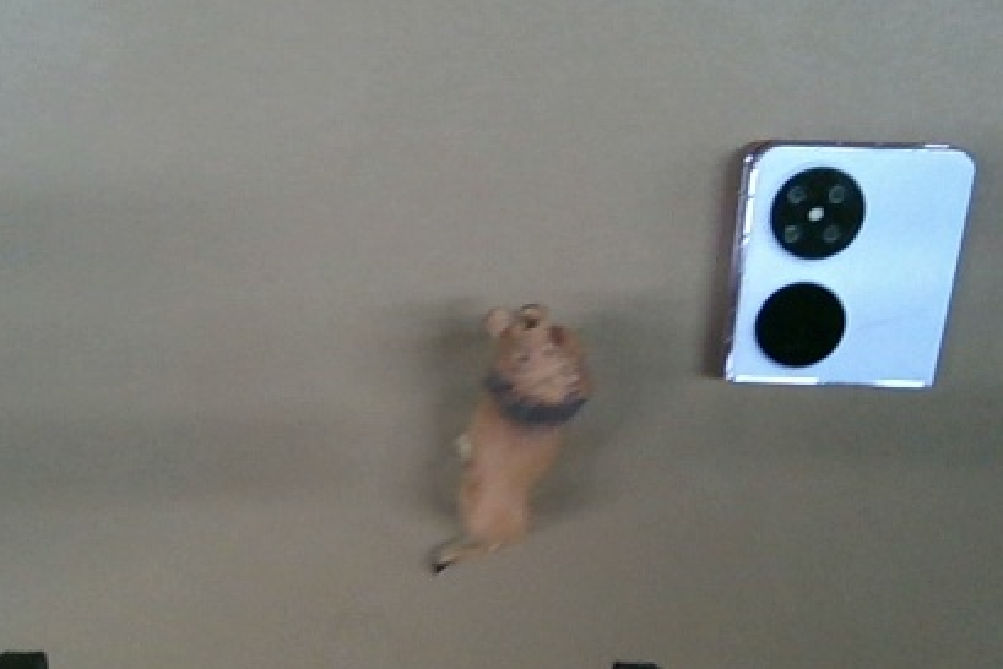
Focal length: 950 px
will need to grip the phone seen at column 849, row 236, how wide is it
Tell me briefly.
Answer:
My estimate is 8 centimeters.
